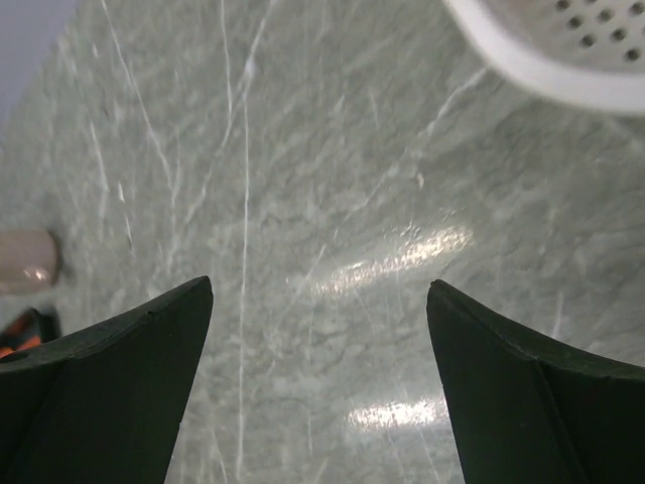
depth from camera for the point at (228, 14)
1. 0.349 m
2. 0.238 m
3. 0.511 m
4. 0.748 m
1

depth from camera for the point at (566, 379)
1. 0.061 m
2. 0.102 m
1

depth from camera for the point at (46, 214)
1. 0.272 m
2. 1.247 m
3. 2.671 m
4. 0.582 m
4

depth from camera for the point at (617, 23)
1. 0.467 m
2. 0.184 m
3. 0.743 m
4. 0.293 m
2

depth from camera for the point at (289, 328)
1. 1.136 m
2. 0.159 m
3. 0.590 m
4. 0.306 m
4

